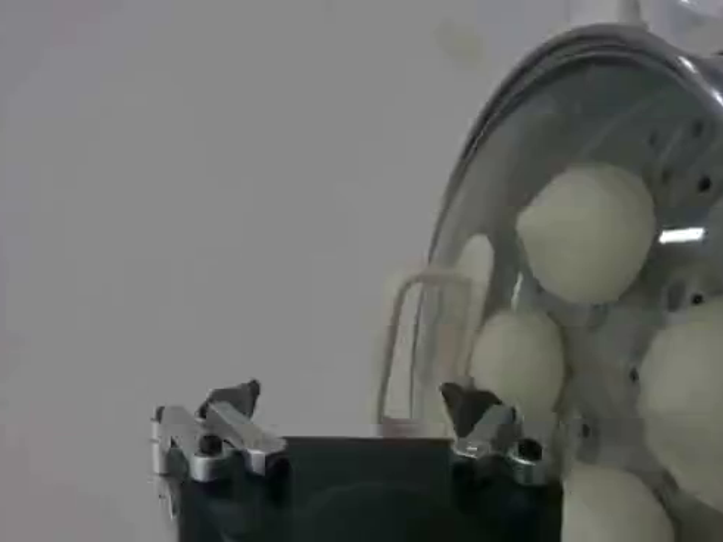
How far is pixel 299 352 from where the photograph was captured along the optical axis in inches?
21.97

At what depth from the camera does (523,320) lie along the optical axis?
0.31 meters

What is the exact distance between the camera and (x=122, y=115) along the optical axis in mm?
520

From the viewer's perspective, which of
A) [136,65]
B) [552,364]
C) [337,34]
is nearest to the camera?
[552,364]

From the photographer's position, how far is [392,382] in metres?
0.58

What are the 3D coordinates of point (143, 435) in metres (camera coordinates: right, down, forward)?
(-0.244, 0.184, 0.528)

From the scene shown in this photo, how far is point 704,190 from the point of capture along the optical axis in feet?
0.73

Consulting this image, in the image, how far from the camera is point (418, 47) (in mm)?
584

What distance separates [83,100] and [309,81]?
0.825 feet

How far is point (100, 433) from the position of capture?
0.52 meters

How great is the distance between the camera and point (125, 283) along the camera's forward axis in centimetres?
52.3

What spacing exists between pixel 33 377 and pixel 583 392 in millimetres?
534

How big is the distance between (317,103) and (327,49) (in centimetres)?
6.6

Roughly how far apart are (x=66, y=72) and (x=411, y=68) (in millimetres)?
388

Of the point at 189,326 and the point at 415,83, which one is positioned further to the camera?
the point at 415,83

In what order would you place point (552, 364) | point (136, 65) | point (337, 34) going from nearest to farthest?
1. point (552, 364)
2. point (136, 65)
3. point (337, 34)

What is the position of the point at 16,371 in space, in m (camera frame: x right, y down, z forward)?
(-0.374, 0.109, 0.502)

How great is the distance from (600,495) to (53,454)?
1.770 feet

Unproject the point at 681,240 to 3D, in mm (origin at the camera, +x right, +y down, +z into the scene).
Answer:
(147, -14, 232)

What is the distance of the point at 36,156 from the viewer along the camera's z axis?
0.50 m

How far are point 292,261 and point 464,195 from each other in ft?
0.90

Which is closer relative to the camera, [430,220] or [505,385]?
[505,385]
